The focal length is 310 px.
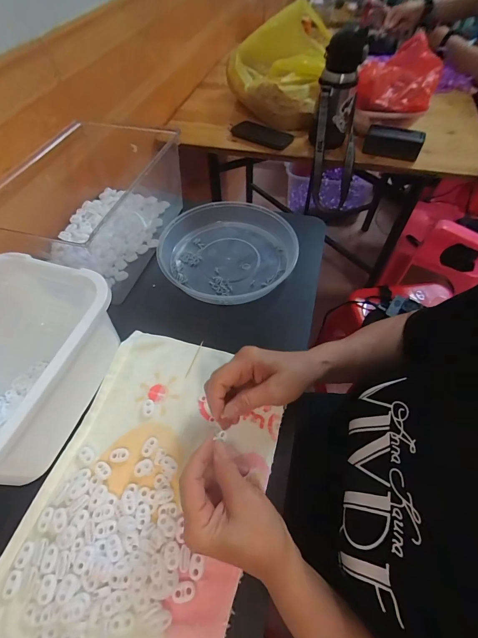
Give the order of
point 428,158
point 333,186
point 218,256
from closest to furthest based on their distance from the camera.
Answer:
point 218,256 < point 428,158 < point 333,186

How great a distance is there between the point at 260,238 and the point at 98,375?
37.3 centimetres

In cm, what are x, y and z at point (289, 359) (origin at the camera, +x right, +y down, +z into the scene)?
(5.5, 4.4, 33.3)

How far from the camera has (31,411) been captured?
0.946ft

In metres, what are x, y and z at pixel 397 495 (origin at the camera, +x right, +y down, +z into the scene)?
(0.134, 0.149, 0.258)

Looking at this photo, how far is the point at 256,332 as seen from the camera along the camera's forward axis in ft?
1.690

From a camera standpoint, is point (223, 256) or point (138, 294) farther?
point (223, 256)

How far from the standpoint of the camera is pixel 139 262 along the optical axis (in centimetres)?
55.5

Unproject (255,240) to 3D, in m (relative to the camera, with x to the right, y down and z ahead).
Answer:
(0.032, -0.150, 0.584)

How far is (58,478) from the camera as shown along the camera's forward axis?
1.151 feet

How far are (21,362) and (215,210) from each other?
0.413m

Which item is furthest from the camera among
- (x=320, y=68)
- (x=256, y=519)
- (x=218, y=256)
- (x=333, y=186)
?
(x=333, y=186)

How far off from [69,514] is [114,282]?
33.4 centimetres

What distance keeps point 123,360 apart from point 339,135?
29.91 inches

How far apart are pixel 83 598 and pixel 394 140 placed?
100.1 centimetres

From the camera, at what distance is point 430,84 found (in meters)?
0.725

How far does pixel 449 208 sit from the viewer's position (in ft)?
4.418

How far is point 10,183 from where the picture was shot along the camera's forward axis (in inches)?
18.61

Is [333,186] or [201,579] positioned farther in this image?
[333,186]

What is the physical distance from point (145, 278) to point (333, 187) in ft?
4.951

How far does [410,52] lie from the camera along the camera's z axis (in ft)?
2.585

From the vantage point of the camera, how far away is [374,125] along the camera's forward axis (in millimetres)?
775
